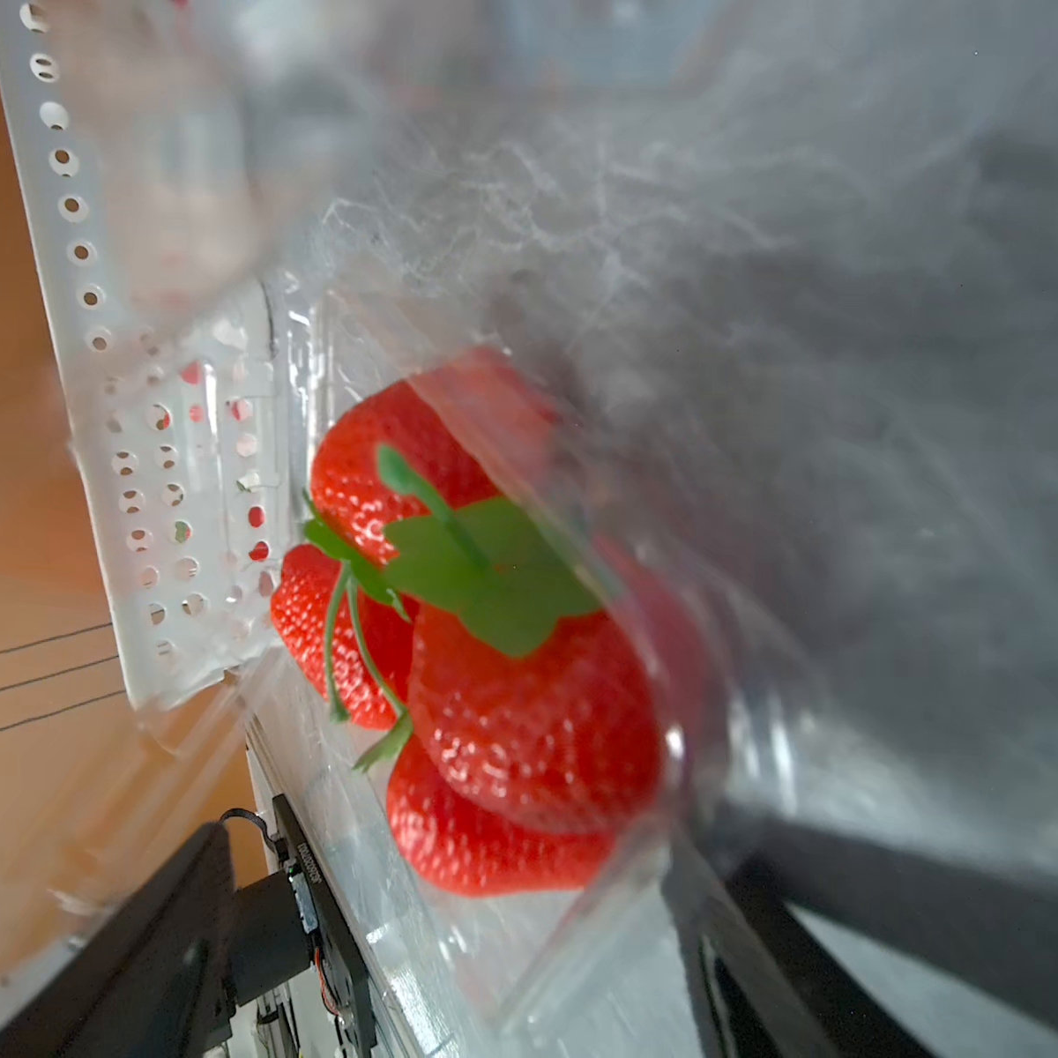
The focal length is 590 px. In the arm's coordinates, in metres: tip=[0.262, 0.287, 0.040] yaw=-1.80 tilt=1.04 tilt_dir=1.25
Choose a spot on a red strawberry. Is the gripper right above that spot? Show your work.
Red strawberry: pixel (473, 853)
Spot straight below the gripper: (468, 850)
Error right in the picture: about 0.000 m
Error up in the picture: about -0.001 m
Picture right, in the arm's axes = (cos(yaw), sin(yaw)) = (cos(-1.80), sin(-1.80)) = (-0.227, -0.974)
Picture up, in the arm's axes = (-sin(yaw), cos(yaw)) = (0.974, -0.227)
Move = error right * picture right + error up * picture up = 0.000 * (-0.227, -0.974) + (-0.001) * (0.974, -0.227) = (-0.001, 0.000) m
Target = tip + move = (0.262, 0.287) + (-0.001, 0.000) = (0.261, 0.287) m
Distance to move = sqrt((-0.001)^2 + 0.000^2) = 0.001 m
Lined up (within 0.02 m)? 0.001 < 0.02, so yes
